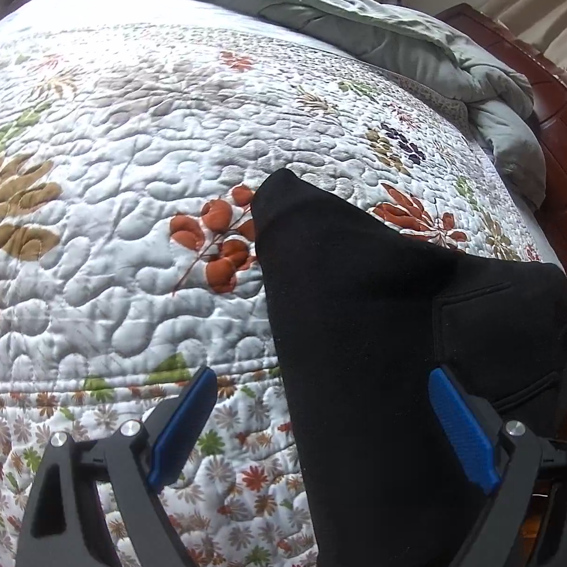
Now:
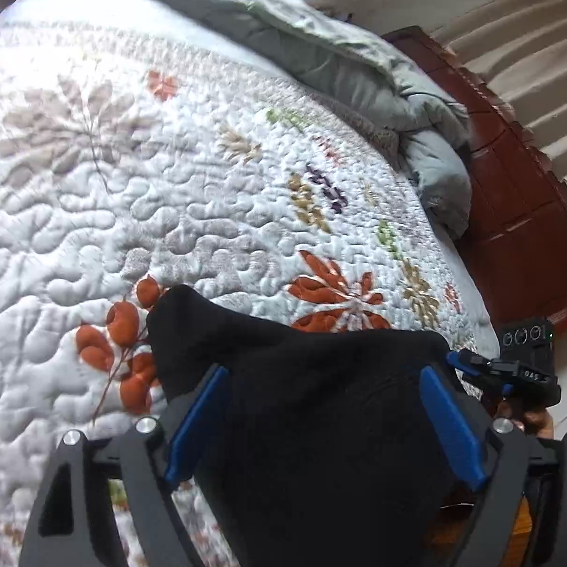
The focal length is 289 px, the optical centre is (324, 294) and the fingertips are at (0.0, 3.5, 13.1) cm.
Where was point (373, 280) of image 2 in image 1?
[455, 221]
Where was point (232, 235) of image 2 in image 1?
[318, 164]
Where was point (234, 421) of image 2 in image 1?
[326, 291]
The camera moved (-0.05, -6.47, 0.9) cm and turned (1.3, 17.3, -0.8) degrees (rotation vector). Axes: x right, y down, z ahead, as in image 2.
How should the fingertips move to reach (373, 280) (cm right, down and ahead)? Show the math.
In image 1: (455, 221)
Lens distortion: too large to triangulate
Depth ≈ 35.7 cm
Right of the camera = (x - centre x) × depth / focal length = (373 - 324) × 35.7 / 289 = 6.1 cm
Down from the camera = (y - centre y) × depth / focal length = (280 - 294) × 35.7 / 289 = -1.7 cm
From the fingertips = (right, down, depth) - fingertips = (6.1, -1.7, 35.7) - (0.0, 3.5, 13.1) = (6.1, -5.2, 22.6) cm
If I closed now, would that point be between the fingertips? no
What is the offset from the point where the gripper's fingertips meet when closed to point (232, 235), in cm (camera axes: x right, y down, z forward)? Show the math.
In image 1: (318, 164)
Lens distortion: too large to triangulate
Depth ≈ 22.5 cm
Right of the camera ≈ -7.6 cm
Down from the camera ≈ -4.8 cm
From the fingertips = (right, down, depth) - fingertips = (-7.6, -4.8, 22.5) - (0.0, 3.5, 13.1) = (-7.6, -8.3, 9.4) cm
If I closed now, would that point be between the fingertips? no
